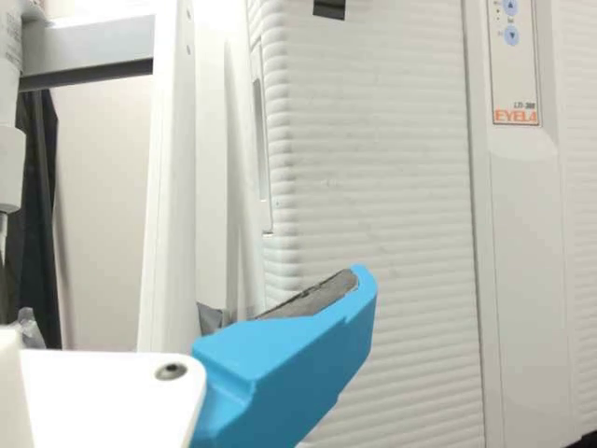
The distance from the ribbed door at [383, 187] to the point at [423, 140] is 4.5 cm.
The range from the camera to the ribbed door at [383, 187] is 26.9 cm.
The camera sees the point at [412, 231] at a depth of 27.7 cm.
